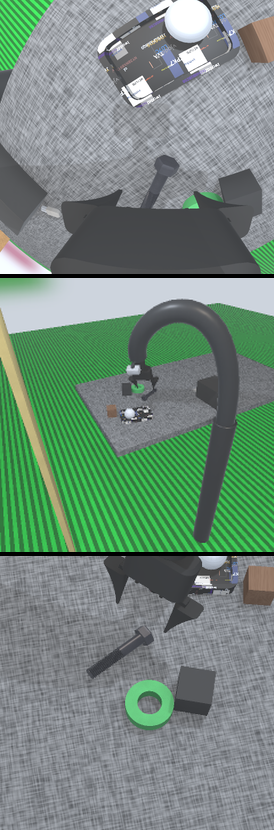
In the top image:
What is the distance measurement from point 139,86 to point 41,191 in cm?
26.2

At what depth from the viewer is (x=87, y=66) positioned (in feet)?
0.612

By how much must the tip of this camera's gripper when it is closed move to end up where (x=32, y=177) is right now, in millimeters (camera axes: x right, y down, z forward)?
(-222, 24, 129)

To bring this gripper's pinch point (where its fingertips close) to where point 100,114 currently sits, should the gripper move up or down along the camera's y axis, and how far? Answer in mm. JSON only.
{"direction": "up", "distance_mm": 80}

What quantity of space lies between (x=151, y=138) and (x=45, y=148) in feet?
0.552

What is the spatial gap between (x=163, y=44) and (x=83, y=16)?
101 millimetres

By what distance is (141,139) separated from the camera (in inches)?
8.21

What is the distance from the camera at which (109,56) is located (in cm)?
17.3

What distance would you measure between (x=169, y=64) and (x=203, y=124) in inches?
2.99

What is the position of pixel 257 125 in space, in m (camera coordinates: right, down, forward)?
(0.140, -0.014, 0.170)

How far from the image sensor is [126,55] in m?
0.170

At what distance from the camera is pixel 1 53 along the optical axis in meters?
1.043

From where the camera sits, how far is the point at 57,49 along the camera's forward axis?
0.185 m

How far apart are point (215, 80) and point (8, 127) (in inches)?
12.86

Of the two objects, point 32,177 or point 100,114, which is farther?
point 32,177

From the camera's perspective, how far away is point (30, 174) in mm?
285

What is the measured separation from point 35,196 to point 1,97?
7.72 inches

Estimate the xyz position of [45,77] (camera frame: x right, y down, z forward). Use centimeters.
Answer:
(-12.4, -7.8, 20.3)

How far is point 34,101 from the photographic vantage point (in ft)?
0.724

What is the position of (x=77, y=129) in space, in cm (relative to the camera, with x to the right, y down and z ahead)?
(-7.9, -1.0, 22.2)

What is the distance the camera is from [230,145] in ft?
0.615
